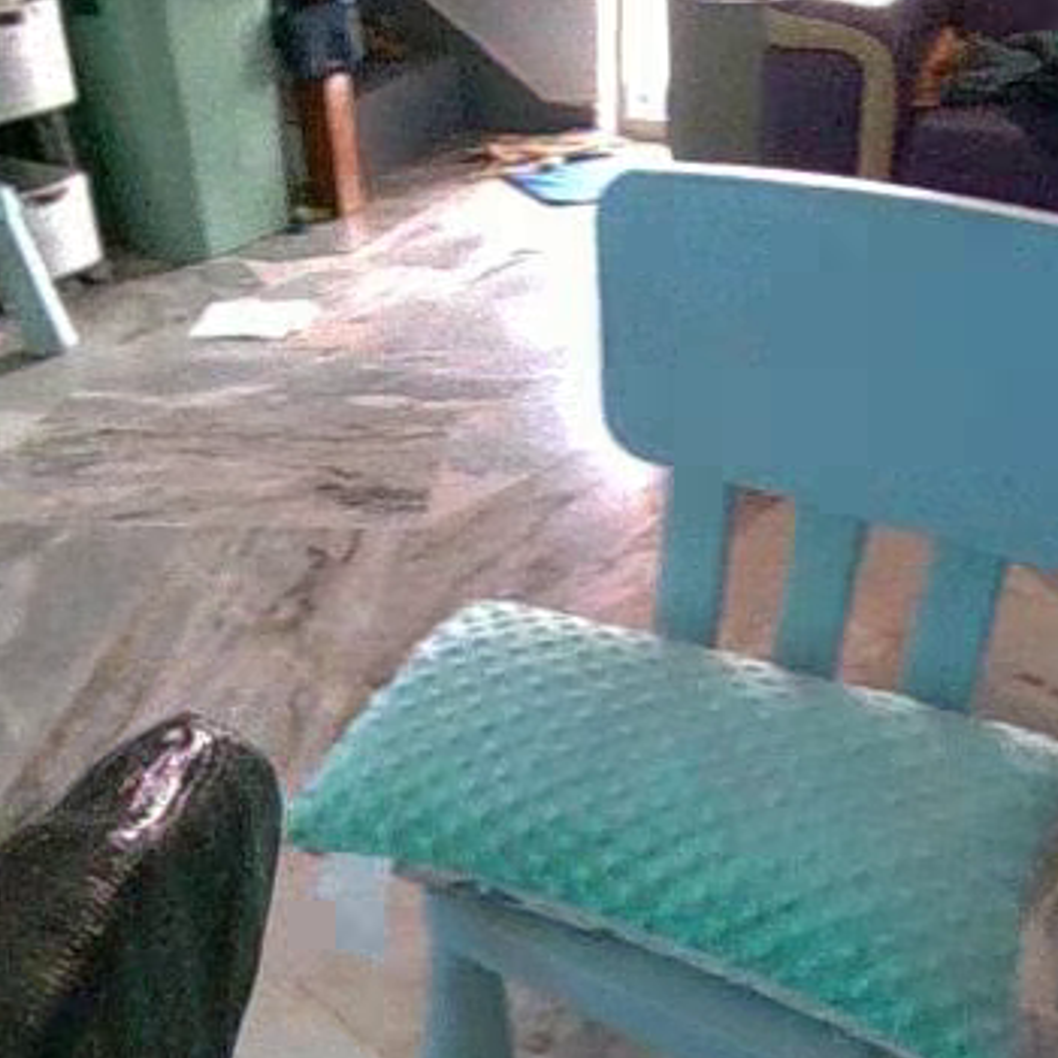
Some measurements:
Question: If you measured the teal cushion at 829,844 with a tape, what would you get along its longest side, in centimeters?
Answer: 39.7 cm

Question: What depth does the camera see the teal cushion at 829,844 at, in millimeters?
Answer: 667 mm

